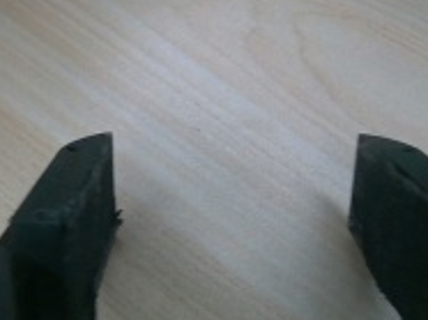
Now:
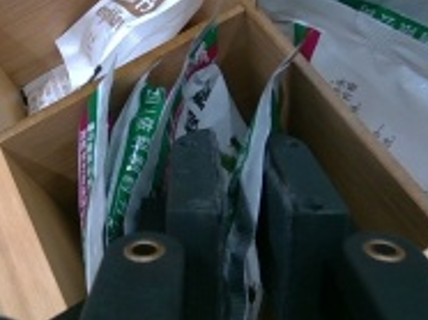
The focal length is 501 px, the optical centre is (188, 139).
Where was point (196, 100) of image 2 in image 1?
out of view
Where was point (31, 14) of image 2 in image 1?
out of view
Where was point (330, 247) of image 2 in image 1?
on the gripper
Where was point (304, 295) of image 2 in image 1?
on the gripper
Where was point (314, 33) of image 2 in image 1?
out of view
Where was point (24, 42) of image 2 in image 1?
out of view
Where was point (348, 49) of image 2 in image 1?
out of view
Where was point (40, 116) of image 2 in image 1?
out of view
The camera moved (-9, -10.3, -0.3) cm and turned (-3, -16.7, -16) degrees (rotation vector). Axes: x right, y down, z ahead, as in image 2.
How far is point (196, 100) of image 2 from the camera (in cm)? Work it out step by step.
Match in image 1: out of view, so can't triangulate
Estimated depth ≈ 12.4 cm
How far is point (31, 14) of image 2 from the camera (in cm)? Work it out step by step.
Match in image 1: out of view, so can't triangulate
Estimated depth ≈ 17.6 cm
